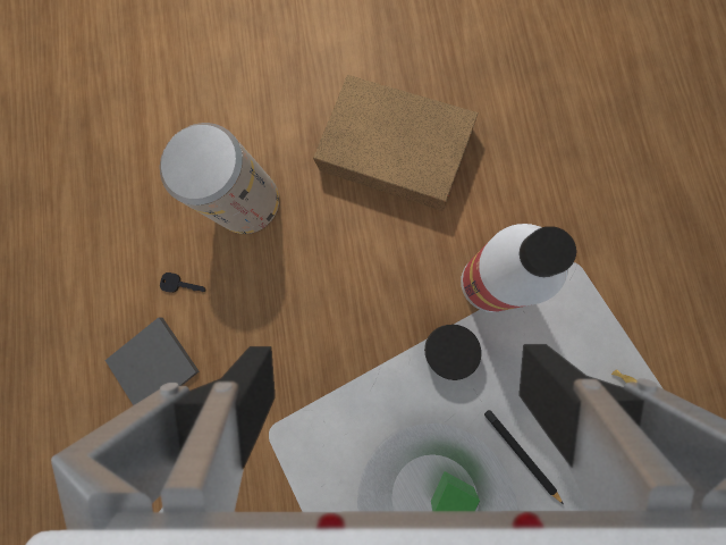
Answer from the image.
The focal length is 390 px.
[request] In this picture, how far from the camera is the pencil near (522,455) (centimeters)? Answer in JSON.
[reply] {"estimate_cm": 36.8}
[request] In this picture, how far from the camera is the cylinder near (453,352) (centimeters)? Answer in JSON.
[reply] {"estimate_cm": 37.1}
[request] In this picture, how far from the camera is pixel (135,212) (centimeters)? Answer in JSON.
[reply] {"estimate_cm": 45.2}
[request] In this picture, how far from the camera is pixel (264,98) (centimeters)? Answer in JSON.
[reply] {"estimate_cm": 45.7}
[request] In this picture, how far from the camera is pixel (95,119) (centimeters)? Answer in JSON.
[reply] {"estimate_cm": 47.5}
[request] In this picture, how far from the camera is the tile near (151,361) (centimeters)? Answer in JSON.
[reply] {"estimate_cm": 41.7}
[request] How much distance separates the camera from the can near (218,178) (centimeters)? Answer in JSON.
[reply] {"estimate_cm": 32.7}
